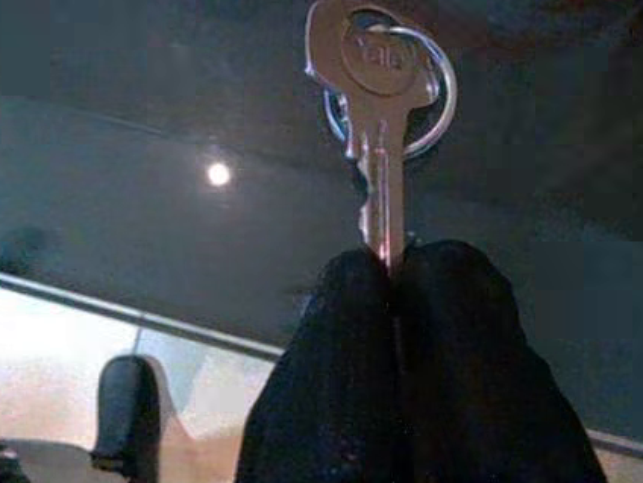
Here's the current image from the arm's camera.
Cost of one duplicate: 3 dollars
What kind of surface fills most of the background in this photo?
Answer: A dark, smooth surface
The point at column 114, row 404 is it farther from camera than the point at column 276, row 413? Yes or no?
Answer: Yes
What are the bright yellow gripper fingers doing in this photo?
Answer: The gripper fingers are black rather than bright yellow, and they are holding a key.
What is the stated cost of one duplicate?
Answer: The stated cost of one duplicate is 3 dollars.
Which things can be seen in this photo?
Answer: The photo shows a key on a metal ring, two gripper fingers, a broad surface with a bright spot on it, and a rounded dark object at the lower left.
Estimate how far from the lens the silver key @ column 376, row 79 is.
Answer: That's 11.7 centimeters.
